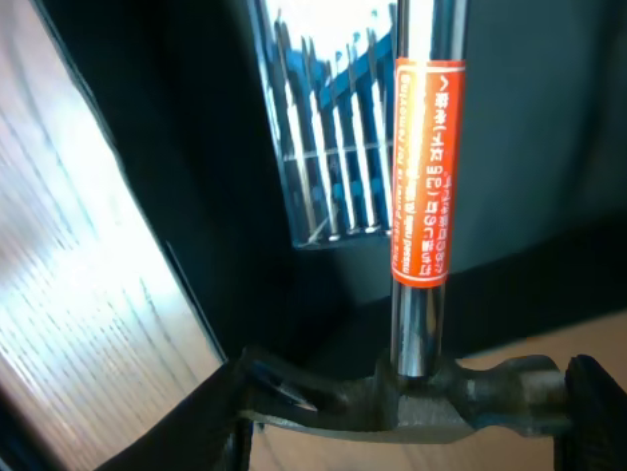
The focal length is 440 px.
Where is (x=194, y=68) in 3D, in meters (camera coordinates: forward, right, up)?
(0.216, -0.057, 0.081)

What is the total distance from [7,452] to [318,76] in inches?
12.06

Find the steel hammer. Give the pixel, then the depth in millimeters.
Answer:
(420, 182), 70 millimeters

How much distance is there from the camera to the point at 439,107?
66mm

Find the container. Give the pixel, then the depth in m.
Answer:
[596,155], 0.197 m

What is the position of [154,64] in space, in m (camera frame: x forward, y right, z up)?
(0.202, -0.071, 0.077)

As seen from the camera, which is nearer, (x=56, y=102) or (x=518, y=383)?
(x=518, y=383)

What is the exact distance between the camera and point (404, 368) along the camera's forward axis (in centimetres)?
8.4

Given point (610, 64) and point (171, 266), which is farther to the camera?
point (610, 64)

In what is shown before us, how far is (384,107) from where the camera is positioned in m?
0.201

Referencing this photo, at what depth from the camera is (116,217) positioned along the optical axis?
248mm

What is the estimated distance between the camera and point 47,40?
0.745 ft

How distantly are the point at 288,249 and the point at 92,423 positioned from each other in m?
0.181

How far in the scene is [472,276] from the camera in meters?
0.217

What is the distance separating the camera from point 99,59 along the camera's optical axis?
0.162 meters

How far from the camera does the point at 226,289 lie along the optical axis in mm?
188

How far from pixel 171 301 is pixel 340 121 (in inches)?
5.59

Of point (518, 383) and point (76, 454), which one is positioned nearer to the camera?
point (518, 383)

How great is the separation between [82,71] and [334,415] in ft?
0.439
